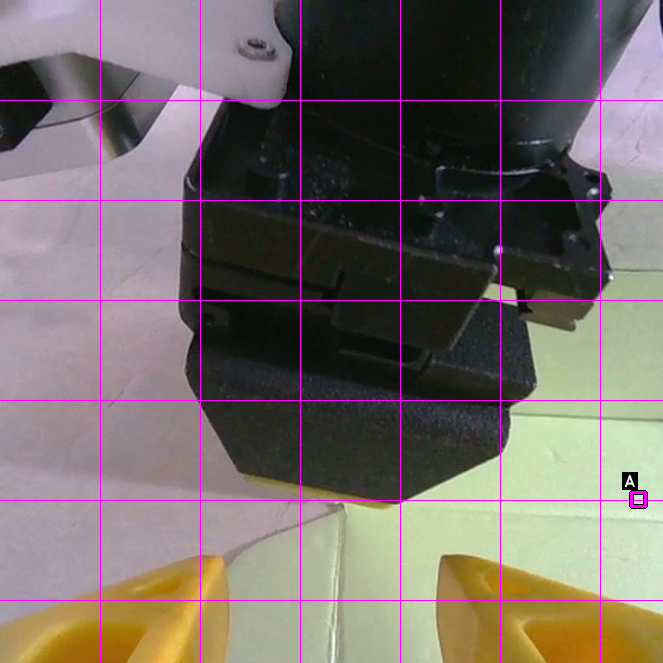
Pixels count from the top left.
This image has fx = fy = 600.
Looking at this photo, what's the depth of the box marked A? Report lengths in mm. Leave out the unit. 196
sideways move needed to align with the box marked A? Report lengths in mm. 103 right
